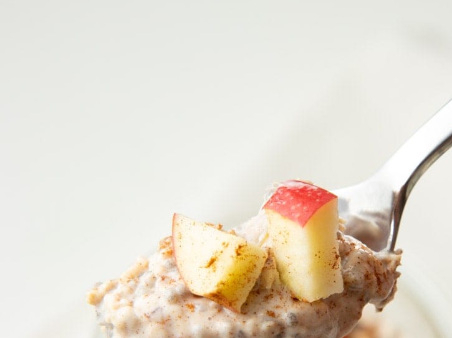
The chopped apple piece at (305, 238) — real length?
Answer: 2.1cm.
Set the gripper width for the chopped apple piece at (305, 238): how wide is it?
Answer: 1.1cm.
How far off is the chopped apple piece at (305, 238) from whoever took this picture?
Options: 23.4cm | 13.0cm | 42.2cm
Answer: 23.4cm
